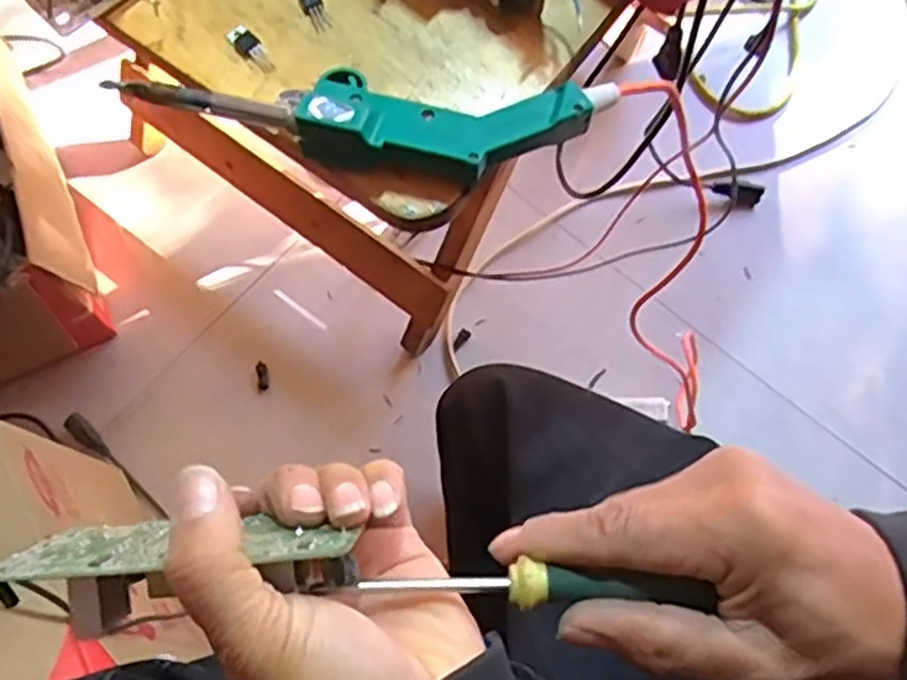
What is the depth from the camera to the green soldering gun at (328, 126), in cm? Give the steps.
Edges: (99, 84), (602, 110)
Physical span across the view ≈ 22.9 cm
Span in the image = √((602 − 99)² + (110 − 84)²) = 504 px
Focal length ≈ 770 px
Depth = focal length × physical span ÷ span in the image = 770 × 22.9 ÷ 504 = 35.0 cm
